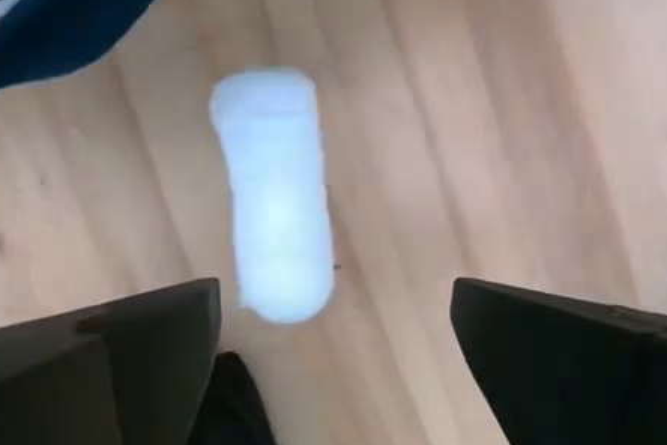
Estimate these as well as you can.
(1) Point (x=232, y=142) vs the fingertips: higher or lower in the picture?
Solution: Higher
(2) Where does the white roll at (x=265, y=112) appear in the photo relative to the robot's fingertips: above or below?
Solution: Above
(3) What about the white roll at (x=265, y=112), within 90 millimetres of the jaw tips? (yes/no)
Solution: Yes
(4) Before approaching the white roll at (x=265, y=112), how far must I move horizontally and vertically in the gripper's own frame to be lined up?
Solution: Left by 20 millimetres, then up by 36 millimetres
